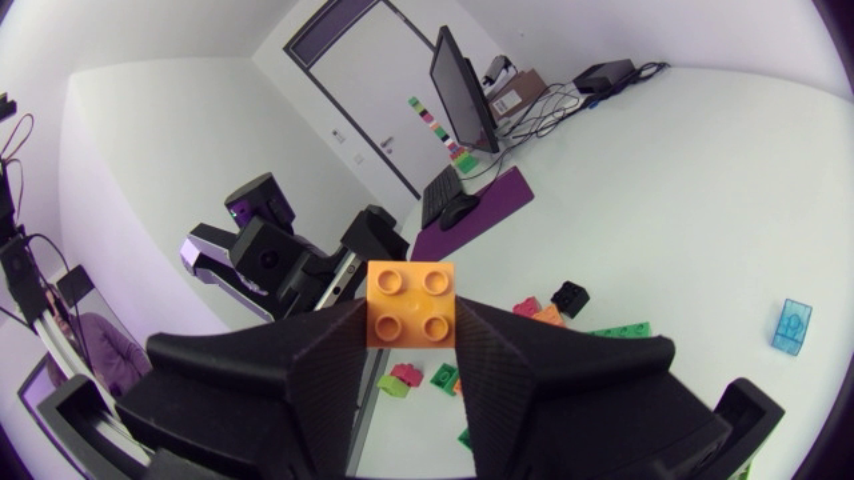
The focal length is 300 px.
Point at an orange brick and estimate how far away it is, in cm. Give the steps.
Location: (410, 286)
Edge pixels: (410, 263), (410, 347)
Apparent size = 347 − 263 = 84 px
True size ≈ 3.1 cm
Distance = focal length × true size / apparent size = 300 × 3.1 / 84 = 11.1 cm
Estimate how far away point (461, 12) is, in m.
2.043
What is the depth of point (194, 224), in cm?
115.8
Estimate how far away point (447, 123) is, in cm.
249.6
